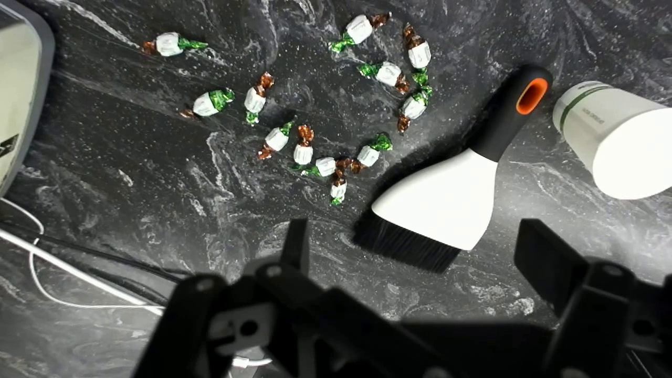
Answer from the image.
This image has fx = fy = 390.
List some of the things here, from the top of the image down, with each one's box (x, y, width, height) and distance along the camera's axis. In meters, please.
- wrapped candy: [329, 13, 63, 39]; 0.360 m
- wrapped candy: [403, 24, 29, 45]; 0.372 m
- wrapped candy: [142, 32, 66, 25]; 0.362 m
- wrapped candy: [358, 61, 51, 33]; 0.386 m
- white hand brush: [355, 65, 198, 207]; 0.457 m
- wrapped candy: [245, 72, 29, 53]; 0.395 m
- white paper cup: [553, 81, 119, 119]; 0.319 m
- wrapped candy: [397, 86, 36, 48]; 0.400 m
- wrapped candy: [180, 88, 55, 30]; 0.399 m
- wrapped candy: [258, 120, 37, 40]; 0.422 m
- wrapped candy: [293, 125, 21, 40]; 0.431 m
- wrapped candy: [336, 133, 57, 41]; 0.432 m
- wrapped candy: [301, 157, 36, 20]; 0.440 m
- wrapped candy: [330, 170, 17, 36]; 0.456 m
- white cable: [0, 229, 163, 87]; 0.517 m

